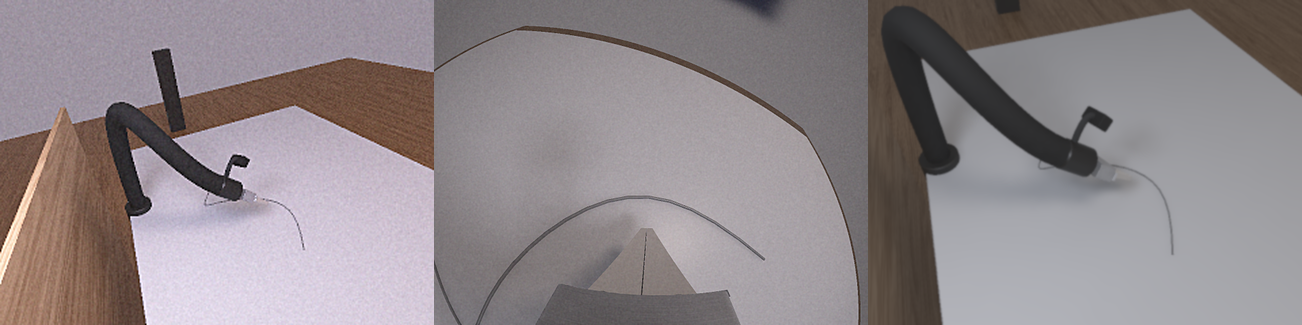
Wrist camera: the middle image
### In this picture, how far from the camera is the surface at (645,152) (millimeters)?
252 mm.

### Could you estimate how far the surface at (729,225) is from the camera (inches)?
8.5 in.

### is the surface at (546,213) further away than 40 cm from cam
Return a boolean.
False

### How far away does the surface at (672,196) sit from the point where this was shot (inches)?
8.7 in.

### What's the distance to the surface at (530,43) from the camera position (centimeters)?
40.7 cm.

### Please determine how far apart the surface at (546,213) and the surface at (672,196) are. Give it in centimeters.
14.5 cm.

